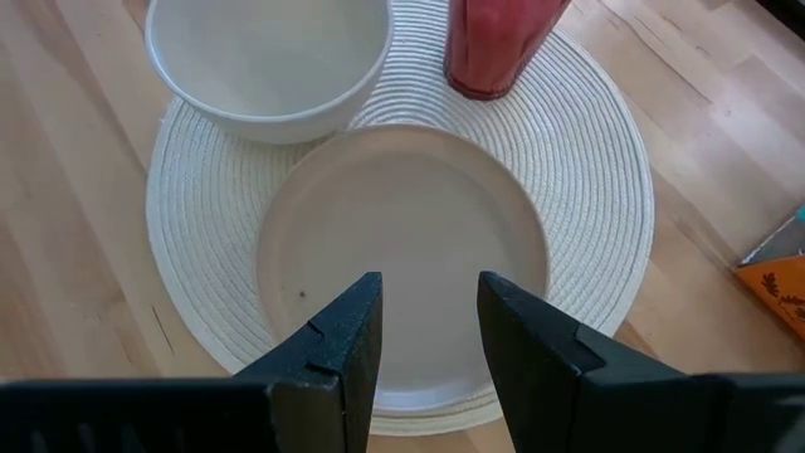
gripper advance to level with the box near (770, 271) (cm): 13.5
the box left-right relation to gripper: right
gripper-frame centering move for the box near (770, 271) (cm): right 22.5, down 6.1
